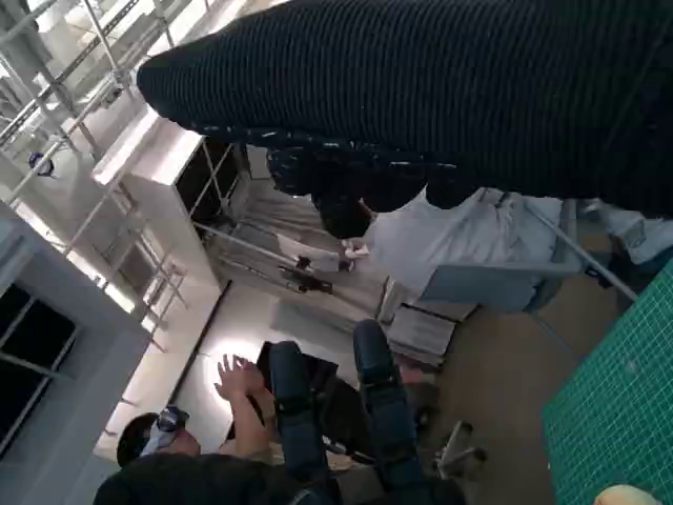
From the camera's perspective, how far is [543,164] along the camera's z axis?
7.1 centimetres

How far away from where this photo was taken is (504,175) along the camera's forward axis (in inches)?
2.99

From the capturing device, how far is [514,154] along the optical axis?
2.84 inches

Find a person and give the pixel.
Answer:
(237, 443)
